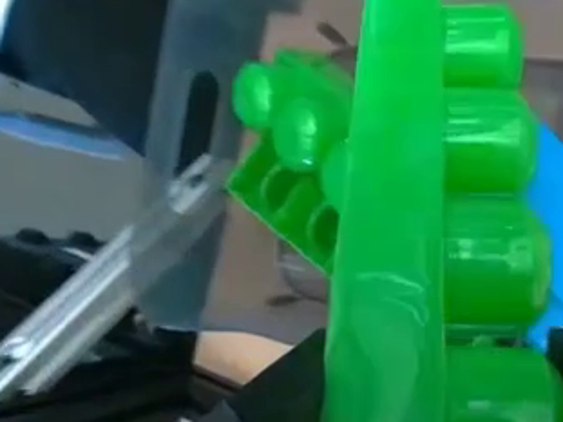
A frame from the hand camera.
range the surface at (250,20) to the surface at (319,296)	119 millimetres.
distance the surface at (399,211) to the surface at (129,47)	601 millimetres.
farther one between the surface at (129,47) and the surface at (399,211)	The surface at (129,47).
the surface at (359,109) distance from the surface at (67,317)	187 millimetres.
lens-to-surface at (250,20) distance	240 millimetres.
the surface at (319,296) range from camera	266 millimetres.
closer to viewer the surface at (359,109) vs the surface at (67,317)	The surface at (359,109).
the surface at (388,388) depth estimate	86 millimetres.
